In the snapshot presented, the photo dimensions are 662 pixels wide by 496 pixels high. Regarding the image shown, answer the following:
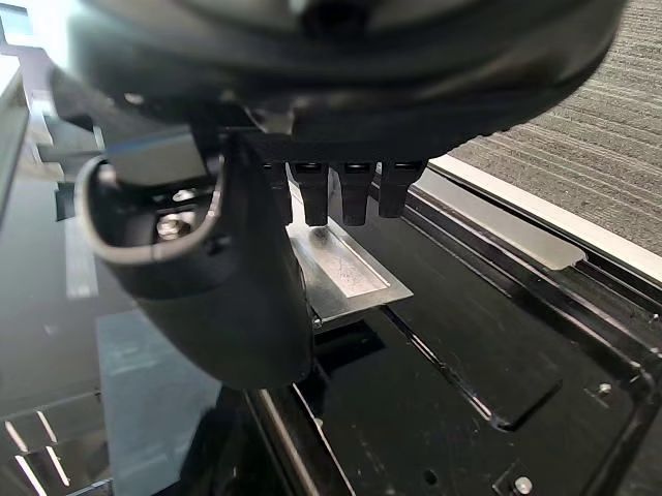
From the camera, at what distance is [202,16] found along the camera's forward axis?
0.040 metres

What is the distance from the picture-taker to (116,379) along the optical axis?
0.435 feet

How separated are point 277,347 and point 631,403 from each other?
0.624 ft

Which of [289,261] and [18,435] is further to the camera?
[18,435]

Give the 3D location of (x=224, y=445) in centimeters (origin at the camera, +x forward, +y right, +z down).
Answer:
(11.4, -4.0, 7.0)

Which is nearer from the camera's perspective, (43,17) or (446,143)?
(43,17)

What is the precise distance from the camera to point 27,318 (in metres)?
0.152

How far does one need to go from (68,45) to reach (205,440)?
0.400 ft

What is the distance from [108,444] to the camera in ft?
0.368

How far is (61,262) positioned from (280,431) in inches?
6.46

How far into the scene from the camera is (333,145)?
0.233 ft

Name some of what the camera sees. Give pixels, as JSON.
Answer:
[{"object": "dishwasher door", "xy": [465, 373]}]

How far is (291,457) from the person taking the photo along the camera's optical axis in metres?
0.110

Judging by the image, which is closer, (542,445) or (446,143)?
(446,143)

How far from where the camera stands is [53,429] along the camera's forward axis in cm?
11.5

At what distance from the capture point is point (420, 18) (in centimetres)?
4.1

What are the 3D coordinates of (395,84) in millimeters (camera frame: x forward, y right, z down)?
(49, 9, -26)

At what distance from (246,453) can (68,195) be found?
23.3cm
